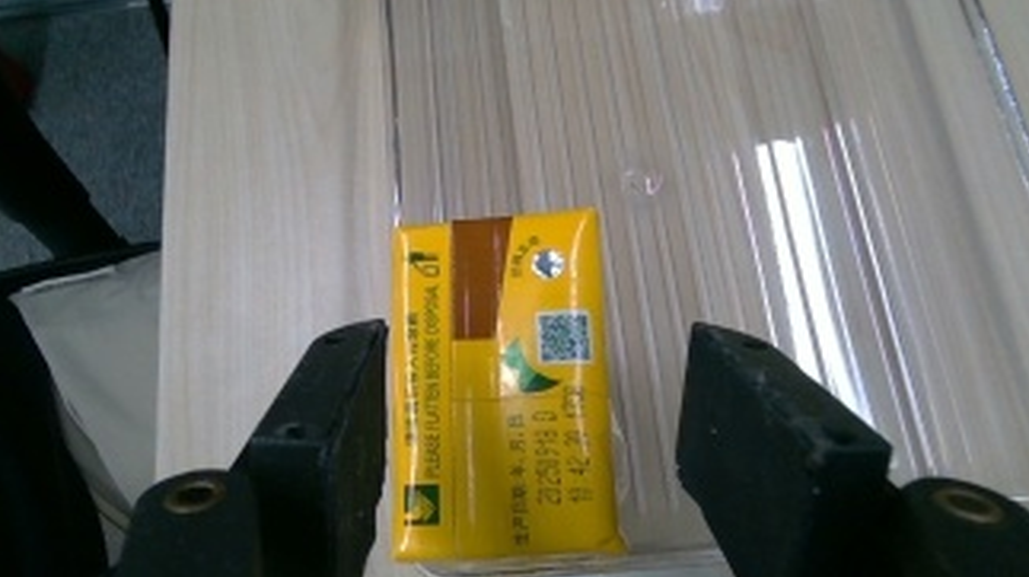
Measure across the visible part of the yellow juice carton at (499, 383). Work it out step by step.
Real size ≈ 6.1 cm
Opposite edges: (491, 222), (508, 556)
Size in the image = √((508 - 491)² + (556 - 222)²) = 334 px
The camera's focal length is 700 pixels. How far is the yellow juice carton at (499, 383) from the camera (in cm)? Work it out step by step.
Depth = focal length · real size / size in the image = 700 · 6.1 / 334 = 12.8 cm
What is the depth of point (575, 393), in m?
0.121
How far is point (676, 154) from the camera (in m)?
0.258
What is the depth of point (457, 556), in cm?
11.7
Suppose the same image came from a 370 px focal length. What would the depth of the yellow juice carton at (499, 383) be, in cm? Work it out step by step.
Depth = focal length · real size / size in the image = 370 · 6.1 / 334 = 6.8 cm
